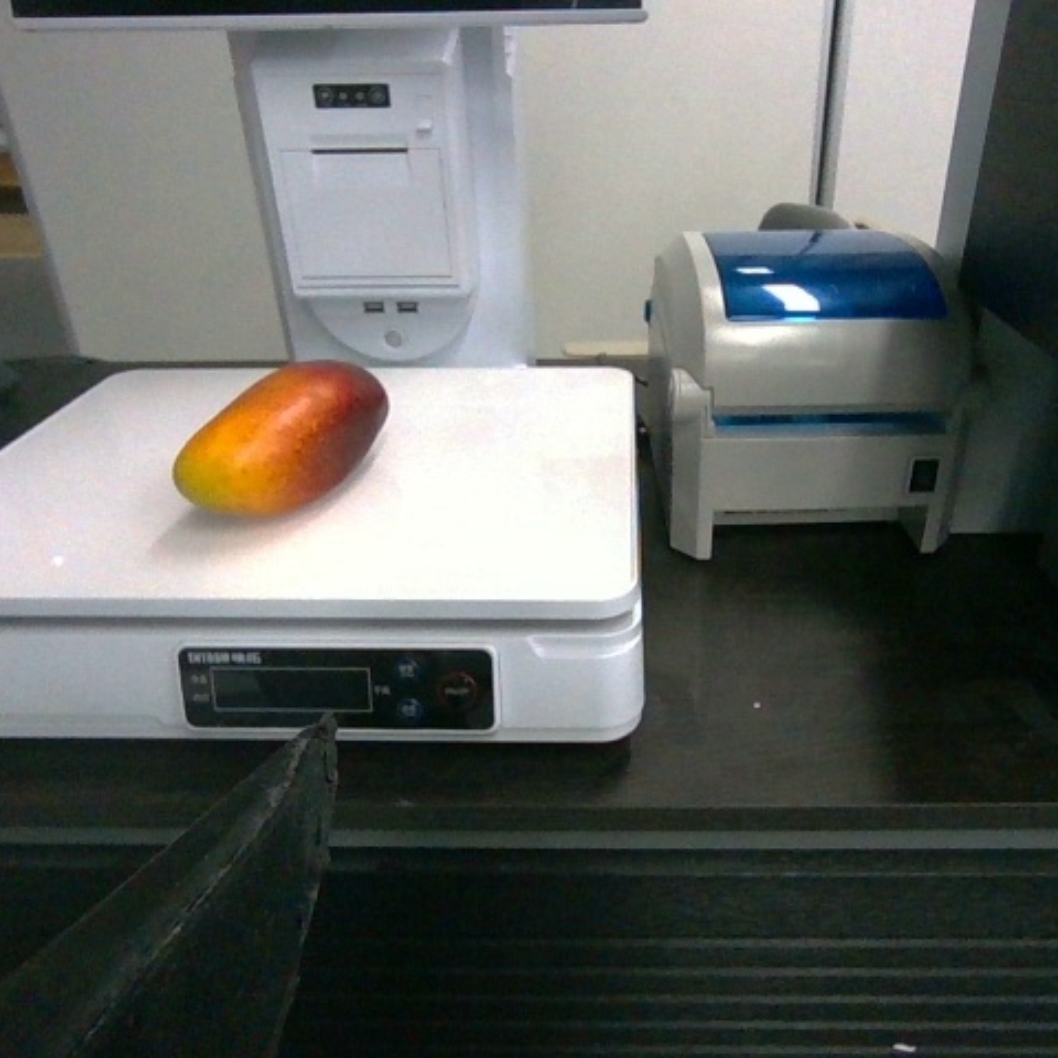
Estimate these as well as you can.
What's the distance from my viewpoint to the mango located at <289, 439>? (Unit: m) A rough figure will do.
~0.40 metres

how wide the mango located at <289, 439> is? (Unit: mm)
~60 millimetres

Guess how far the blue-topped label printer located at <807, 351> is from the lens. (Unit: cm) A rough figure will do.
~50 centimetres

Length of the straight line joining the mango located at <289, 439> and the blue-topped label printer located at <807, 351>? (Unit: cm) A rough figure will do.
~28 centimetres

